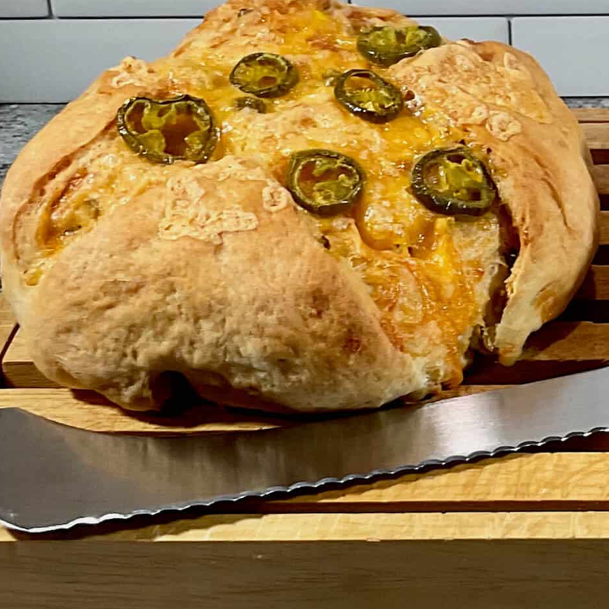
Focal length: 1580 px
i need the depth for the jalapeño slice at (168, 128)
Roughly is fine. Don't use digits.
Answer: twenty-one inches
The round sourdough loaf — depth? Roughly is fine. Don't use digits.
Answer: nineteen inches
Range to the point at (584, 410)? Roughly is fine. Don't use digits.
Answer: nineteen inches
Would the point at (583, 409) be farther from the viewpoint than the point at (523, 12)?
Answer: nope
Estimate the camera's range to the point at (237, 27). Roughly is fine. Don't use digits.
Answer: twenty-three inches
What's the distance between the round sourdough loaf at (283, 261) and the jalapeño slice at (168, 128)? Roughly is fine. Don't use digits.
Answer: three inches
